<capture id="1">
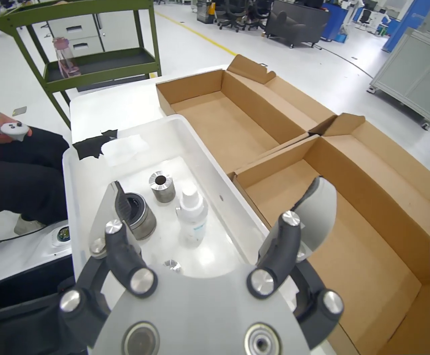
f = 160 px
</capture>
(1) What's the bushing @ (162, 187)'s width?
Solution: 3.6 centimetres
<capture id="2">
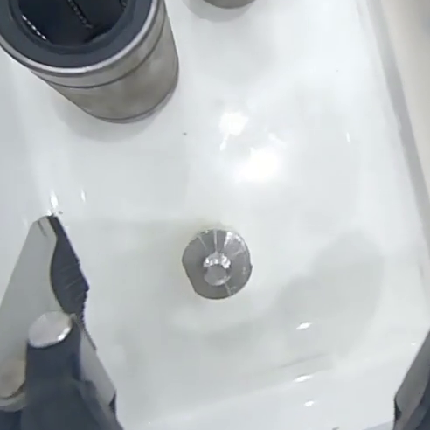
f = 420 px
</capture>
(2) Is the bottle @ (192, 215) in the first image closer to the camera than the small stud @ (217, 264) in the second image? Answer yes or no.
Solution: no
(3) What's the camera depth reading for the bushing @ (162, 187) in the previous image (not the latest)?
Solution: 25.6 centimetres
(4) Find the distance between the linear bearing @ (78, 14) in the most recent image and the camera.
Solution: 15.9 centimetres
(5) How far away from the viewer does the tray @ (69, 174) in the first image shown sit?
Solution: 21.4 centimetres
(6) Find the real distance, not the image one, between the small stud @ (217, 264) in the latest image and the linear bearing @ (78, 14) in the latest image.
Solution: 11.0 centimetres
